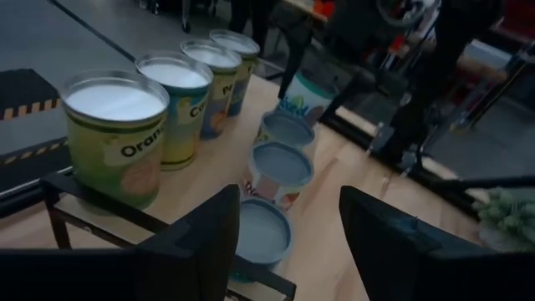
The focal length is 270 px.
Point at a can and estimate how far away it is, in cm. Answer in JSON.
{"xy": [182, 74], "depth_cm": 24.1}
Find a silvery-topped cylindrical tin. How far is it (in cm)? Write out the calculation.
Location: (277, 175)
Edges: (247, 164), (303, 188)
Size in the image = sqrt((303 - 247)**2 + (188 - 164)**2) = 61 px
True size ~ 5.5 cm
Distance = focal length * true size / size in the image = 270 * 5.5 / 61 = 24.3 cm
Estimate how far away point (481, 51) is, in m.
2.093
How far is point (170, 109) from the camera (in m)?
0.231
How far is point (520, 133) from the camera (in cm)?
434.4
